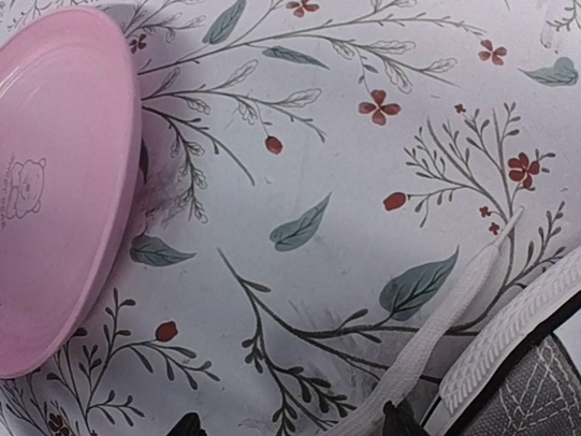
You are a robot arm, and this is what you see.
Input: After exchanging the two side halves of this picture, would the right half contain the shoe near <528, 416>?
Output: no
Input: Which vertical edge of the frame is not the closest one to the shoe, left or right?
Output: left
Input: Hit the round pink plate near <44, 139> sideways toward the farthest side edge of the frame. Which way is that, right or left?
Output: right
